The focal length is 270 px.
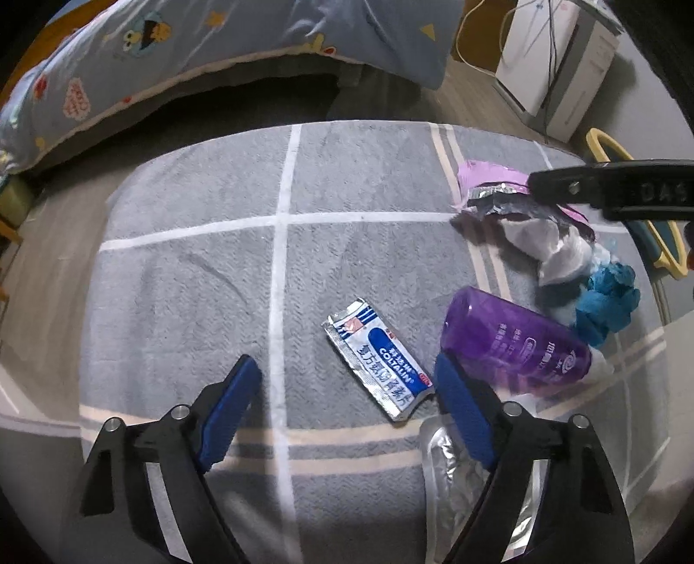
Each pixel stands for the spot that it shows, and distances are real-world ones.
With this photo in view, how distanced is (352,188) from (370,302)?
76 mm

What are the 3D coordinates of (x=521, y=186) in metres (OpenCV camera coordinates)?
(0.107, -0.061, 0.130)

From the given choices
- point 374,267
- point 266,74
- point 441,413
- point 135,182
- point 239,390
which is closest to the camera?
point 239,390

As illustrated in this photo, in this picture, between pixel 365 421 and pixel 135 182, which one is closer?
pixel 365 421

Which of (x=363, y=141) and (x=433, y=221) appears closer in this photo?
(x=433, y=221)

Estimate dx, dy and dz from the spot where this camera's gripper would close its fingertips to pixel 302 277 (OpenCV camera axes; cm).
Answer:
(-2.3, -4.0, 0.6)

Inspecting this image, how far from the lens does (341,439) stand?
0.346 ft

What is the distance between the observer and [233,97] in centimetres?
61.7

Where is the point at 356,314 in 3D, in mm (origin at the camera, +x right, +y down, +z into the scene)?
(4, 13, 124)

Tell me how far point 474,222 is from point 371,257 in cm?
7.5

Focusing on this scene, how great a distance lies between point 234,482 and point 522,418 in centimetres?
12.3

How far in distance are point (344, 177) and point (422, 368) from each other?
12.6 centimetres

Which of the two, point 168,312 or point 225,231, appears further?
point 225,231

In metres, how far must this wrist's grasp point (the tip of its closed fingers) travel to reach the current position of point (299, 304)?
0.035

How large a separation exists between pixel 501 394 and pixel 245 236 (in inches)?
6.53

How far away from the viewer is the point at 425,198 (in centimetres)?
16.2

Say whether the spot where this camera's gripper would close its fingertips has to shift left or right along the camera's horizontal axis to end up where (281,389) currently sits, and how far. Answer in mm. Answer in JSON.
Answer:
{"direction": "left", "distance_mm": 30}

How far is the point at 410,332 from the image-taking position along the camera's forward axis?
128mm

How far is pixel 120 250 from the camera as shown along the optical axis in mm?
136

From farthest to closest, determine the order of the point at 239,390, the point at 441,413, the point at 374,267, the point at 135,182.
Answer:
1. the point at 135,182
2. the point at 374,267
3. the point at 441,413
4. the point at 239,390

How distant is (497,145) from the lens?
194 mm

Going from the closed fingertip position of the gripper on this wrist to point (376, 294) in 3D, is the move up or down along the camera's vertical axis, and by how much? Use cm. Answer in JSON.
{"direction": "up", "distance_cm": 3.1}

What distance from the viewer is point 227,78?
0.401 metres

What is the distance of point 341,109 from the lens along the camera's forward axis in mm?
484

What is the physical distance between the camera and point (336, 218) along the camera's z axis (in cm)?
15.2

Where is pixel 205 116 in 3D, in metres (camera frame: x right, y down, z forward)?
(-0.409, -0.489, 0.575)

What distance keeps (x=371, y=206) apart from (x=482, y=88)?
1103mm
